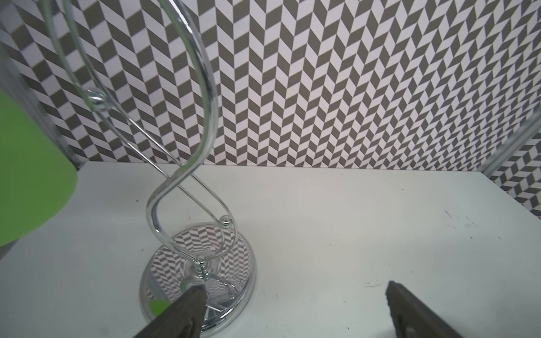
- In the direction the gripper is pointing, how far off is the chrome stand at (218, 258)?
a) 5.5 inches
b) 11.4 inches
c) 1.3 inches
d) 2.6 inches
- a
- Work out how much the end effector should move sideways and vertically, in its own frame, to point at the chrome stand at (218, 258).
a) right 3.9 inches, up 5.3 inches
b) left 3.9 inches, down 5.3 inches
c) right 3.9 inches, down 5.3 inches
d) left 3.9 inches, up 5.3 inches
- b
